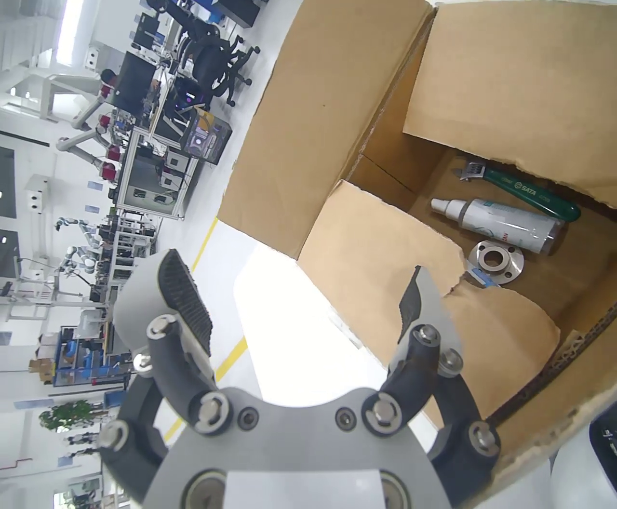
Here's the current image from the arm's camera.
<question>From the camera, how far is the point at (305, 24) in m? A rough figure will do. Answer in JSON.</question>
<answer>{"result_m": 0.2}</answer>
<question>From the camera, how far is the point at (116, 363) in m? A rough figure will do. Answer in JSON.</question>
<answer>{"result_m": 4.5}</answer>
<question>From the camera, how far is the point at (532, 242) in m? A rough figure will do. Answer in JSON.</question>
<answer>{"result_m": 0.2}</answer>
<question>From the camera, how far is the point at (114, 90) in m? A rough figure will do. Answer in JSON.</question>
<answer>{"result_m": 2.4}</answer>
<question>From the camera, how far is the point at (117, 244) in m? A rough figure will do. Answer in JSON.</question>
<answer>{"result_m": 4.3}</answer>
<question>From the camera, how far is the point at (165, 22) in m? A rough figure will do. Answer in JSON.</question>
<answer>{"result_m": 3.4}</answer>
